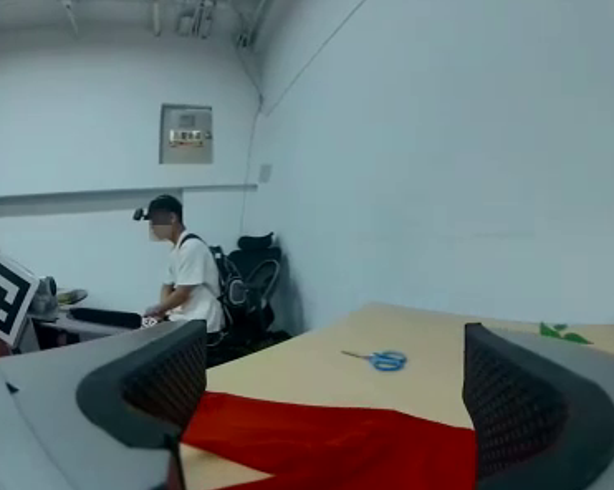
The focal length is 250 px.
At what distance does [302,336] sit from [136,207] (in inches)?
73.64

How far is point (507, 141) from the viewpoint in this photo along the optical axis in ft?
1.76

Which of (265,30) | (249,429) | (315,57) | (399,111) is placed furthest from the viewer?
(265,30)

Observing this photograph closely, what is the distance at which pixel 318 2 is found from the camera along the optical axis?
113.7 cm

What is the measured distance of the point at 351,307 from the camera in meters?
1.34

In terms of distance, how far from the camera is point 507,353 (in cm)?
7.3

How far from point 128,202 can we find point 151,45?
144.6 centimetres

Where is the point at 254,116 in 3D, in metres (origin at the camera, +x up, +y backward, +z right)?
(1.210, -2.176, -0.524)

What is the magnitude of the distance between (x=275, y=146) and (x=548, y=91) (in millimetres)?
1872

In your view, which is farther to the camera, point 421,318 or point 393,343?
point 421,318

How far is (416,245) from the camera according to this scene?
903 millimetres

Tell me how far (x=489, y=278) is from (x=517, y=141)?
1.357 ft

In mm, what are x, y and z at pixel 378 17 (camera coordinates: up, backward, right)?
(1003, -811, 308)

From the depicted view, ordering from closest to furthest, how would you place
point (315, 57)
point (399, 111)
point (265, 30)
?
1. point (399, 111)
2. point (315, 57)
3. point (265, 30)

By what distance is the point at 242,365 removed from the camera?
56.8 cm

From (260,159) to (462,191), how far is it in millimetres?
1871

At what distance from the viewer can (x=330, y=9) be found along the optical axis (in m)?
1.07

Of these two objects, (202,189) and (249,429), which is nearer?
(249,429)

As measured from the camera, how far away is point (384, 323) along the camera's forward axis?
0.71 metres

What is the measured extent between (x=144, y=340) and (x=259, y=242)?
2.05 m

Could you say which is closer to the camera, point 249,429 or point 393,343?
point 249,429

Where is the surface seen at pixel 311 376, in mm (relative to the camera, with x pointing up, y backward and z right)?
(-274, -503, 8)

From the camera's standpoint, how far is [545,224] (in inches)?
19.35
